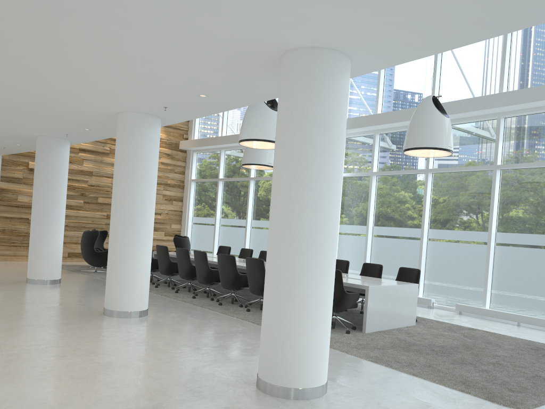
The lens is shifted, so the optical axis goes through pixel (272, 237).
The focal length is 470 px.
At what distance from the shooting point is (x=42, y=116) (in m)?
7.90

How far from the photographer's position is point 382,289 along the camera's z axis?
7502mm

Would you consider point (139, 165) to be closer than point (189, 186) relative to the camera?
Yes

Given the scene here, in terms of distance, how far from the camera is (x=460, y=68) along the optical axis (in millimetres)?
10748

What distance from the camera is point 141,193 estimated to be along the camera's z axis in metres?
7.13

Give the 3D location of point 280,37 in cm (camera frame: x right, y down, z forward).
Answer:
(7, -168, 397)

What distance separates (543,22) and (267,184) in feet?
39.7

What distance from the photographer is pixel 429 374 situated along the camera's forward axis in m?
5.26

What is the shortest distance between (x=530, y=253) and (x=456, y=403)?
6.20 m

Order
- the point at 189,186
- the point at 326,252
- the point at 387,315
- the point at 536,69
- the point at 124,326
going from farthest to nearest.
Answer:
the point at 189,186 → the point at 536,69 → the point at 387,315 → the point at 124,326 → the point at 326,252

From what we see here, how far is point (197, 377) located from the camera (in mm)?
4579

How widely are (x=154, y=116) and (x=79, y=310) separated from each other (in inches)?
128

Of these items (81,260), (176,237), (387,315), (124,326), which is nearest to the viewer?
(124,326)

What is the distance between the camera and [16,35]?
172 inches

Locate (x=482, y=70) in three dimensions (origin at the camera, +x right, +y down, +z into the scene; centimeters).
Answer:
(461, -367, 1036)

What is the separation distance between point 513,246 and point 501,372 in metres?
4.89

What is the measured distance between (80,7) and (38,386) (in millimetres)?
3122

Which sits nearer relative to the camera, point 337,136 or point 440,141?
point 337,136

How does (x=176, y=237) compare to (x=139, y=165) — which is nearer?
(x=139, y=165)

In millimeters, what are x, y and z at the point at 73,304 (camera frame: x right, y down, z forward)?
(-3338, 1126, 7924)

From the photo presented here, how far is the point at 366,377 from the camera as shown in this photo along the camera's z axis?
16.3 ft

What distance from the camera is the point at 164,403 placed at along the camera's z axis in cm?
384

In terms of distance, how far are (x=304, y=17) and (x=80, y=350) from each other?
4096 mm
